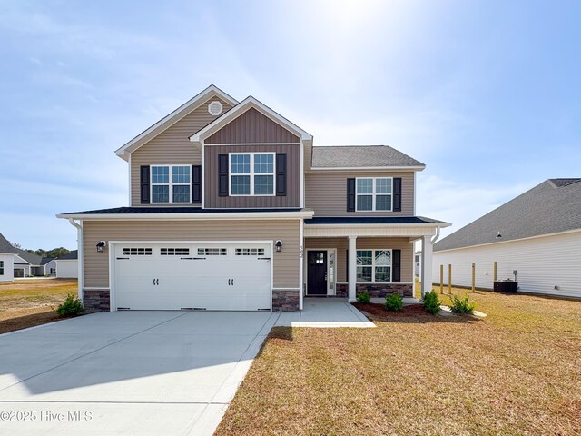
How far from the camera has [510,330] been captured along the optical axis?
8172mm

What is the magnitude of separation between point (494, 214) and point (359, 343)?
22.5m

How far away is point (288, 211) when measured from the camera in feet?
34.5

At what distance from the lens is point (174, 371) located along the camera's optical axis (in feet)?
16.7

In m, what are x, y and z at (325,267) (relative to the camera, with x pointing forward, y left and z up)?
(14.35, -1.63, -2.31)

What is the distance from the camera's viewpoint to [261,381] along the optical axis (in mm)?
4637

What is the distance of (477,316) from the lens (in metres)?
9.97

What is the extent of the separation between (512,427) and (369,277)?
35.4ft

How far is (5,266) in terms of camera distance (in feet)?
97.9

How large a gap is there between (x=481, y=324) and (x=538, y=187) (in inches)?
723

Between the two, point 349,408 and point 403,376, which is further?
point 403,376

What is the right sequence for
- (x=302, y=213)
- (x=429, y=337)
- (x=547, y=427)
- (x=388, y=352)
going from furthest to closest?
(x=302, y=213), (x=429, y=337), (x=388, y=352), (x=547, y=427)

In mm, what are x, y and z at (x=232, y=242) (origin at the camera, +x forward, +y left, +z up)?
(10516, 1972, -823)

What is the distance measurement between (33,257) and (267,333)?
58.7m

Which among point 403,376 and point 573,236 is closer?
point 403,376

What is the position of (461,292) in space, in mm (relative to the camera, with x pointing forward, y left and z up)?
(18656, -10387, -4491)

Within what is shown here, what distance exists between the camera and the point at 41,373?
5.04 meters

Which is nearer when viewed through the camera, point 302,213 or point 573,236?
point 302,213

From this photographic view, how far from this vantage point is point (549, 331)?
801 centimetres

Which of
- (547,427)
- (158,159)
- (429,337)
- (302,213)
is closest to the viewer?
(547,427)

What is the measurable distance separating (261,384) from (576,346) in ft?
23.3

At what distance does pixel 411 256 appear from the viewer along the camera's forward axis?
14.1 metres

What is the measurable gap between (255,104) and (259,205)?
373cm
